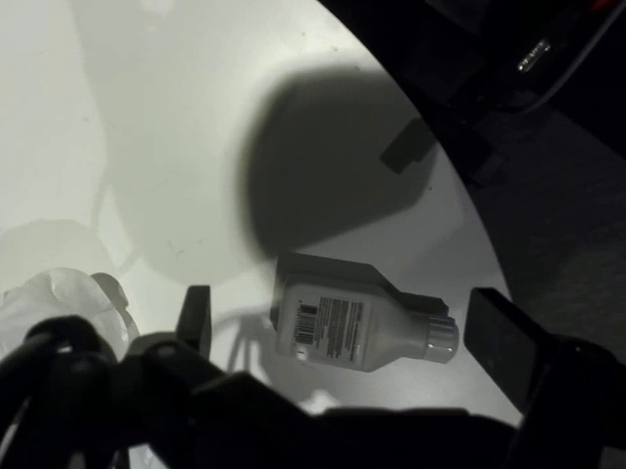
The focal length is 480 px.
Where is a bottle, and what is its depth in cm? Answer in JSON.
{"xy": [347, 326], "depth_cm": 30.3}
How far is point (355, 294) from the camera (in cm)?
30.7
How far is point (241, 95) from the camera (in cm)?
34.6
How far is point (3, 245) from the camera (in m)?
0.398
